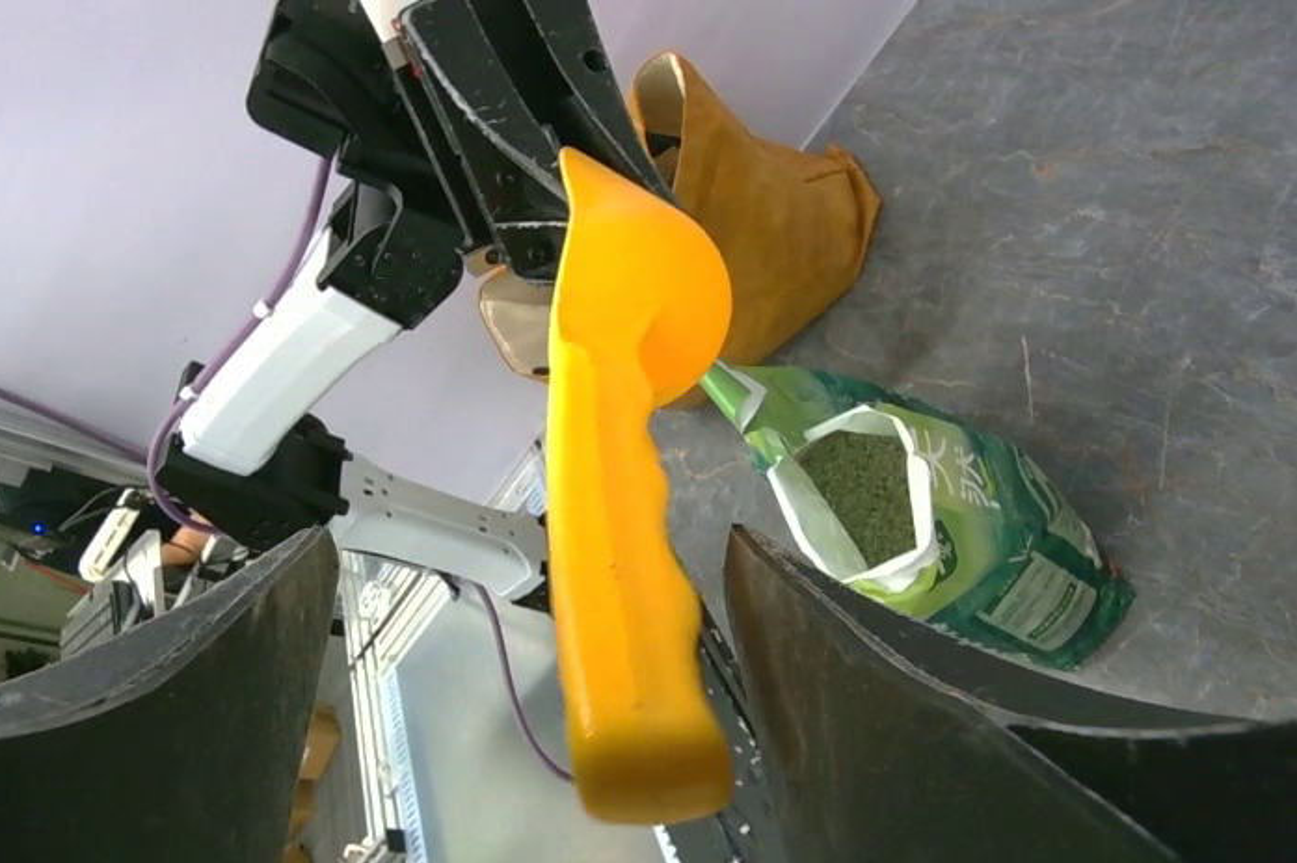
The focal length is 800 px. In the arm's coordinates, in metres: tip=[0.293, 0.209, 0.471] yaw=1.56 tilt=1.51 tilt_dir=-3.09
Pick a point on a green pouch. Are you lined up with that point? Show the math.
Green pouch: at (998, 575)
Where the gripper would land if it went straight down: (1249, 809)
Error right in the picture ≈ -0.032 m
Error up in the picture ≈ 0.102 m
Picture right, in the arm's axes = (cos(yaw), sin(yaw)) = (cos(1.56), sin(1.56)) = (0.011, 1.000)
Picture up, in the arm's axes = (-sin(yaw), cos(yaw)) = (-1.000, 0.011)
Move = error right × picture right + error up × picture up = -0.032 × (0.011, 1.000) + 0.102 × (-1.000, 0.011) = (-0.102, -0.031) m
Goal = tip + move = (0.293, 0.209) + (-0.102, -0.031) = (0.191, 0.178) m
Distance to move = √((-0.102)² + (-0.031)²) = 0.107 m
Lined up (within 0.02 m)? 0.107 ≥ 0.02, so no
